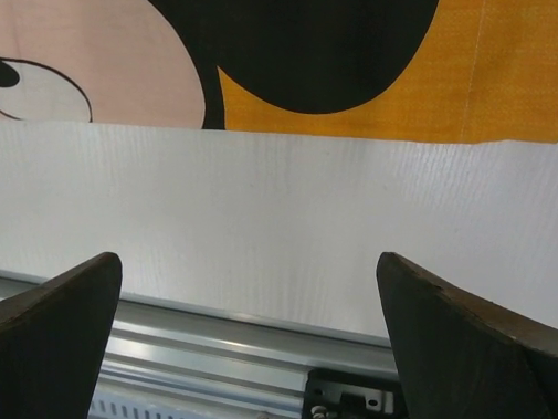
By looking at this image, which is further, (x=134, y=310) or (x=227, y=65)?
(x=134, y=310)

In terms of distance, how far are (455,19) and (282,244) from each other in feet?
0.512

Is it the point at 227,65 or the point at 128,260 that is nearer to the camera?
the point at 227,65

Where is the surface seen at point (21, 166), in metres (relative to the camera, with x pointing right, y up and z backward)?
(-0.173, 0.029, -0.280)

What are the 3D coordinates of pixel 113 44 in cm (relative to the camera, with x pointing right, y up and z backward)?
(-9.0, 9.0, -22.9)

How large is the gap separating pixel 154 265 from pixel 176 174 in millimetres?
78

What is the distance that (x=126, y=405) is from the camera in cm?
38.2

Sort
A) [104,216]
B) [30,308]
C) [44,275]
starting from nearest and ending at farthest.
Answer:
[30,308]
[104,216]
[44,275]

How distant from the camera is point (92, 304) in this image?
0.125 m

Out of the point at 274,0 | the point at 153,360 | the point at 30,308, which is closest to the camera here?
the point at 30,308

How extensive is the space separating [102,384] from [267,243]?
0.726 feet

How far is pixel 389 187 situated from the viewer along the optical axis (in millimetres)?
247

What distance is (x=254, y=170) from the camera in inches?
10.02

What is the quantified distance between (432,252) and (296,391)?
16.1 cm

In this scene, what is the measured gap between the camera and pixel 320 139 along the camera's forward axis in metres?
0.239

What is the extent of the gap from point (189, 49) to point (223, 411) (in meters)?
0.291

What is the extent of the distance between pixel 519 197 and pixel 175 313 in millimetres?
244

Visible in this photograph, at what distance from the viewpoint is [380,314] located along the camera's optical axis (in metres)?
0.292

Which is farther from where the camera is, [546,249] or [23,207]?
[23,207]

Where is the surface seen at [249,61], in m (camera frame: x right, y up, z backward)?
(-0.016, 0.077, -0.223)

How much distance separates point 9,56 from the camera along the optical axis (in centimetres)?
24.2

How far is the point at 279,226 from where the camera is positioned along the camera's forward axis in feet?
0.889

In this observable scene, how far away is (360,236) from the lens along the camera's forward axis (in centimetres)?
26.5
